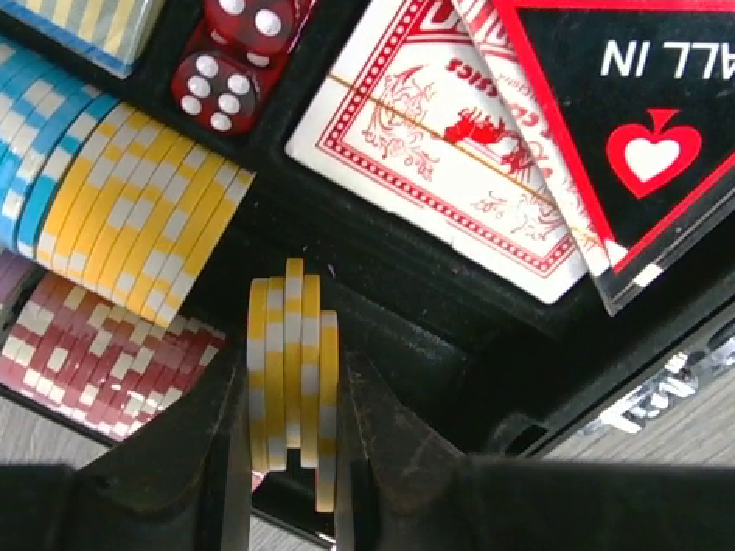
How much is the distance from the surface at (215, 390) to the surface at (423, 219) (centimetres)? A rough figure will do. 6
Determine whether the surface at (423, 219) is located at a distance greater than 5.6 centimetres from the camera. Yes
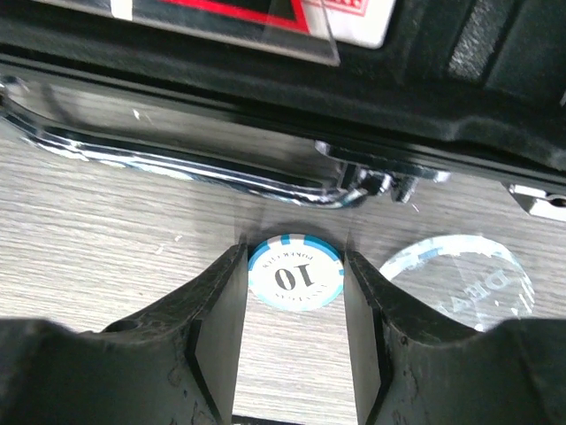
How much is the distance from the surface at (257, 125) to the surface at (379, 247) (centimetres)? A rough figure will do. 8
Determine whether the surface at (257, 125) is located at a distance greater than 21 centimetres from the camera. No
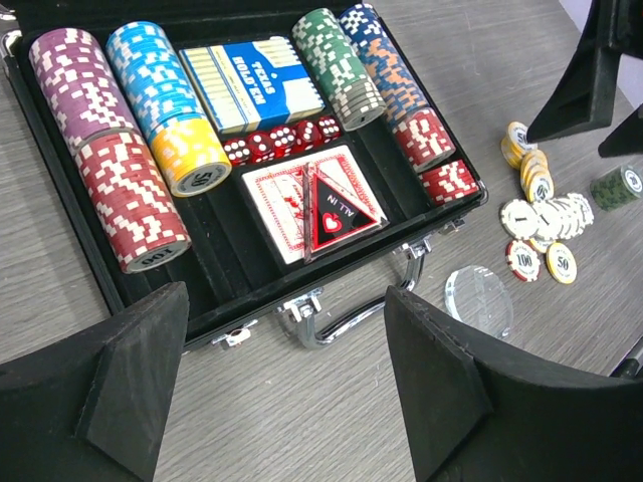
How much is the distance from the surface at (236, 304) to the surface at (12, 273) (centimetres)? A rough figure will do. 12
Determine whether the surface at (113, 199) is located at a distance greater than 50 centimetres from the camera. No
